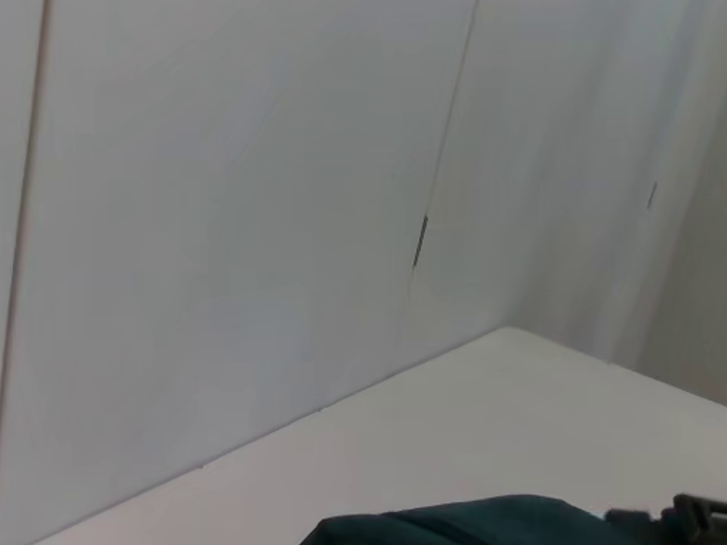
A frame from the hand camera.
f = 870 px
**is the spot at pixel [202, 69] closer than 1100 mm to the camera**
yes

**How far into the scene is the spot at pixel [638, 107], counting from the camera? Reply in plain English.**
The spot at pixel [638, 107] sits about 1106 mm away.

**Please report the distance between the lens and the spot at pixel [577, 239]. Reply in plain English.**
Its depth is about 1070 mm.

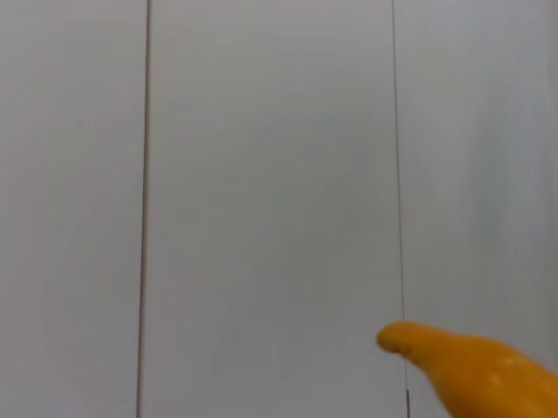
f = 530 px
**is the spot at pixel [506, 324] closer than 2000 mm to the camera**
yes

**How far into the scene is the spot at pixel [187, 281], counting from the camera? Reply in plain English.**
The spot at pixel [187, 281] sits about 407 mm away.

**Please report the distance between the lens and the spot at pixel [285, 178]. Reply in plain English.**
Its depth is about 503 mm.

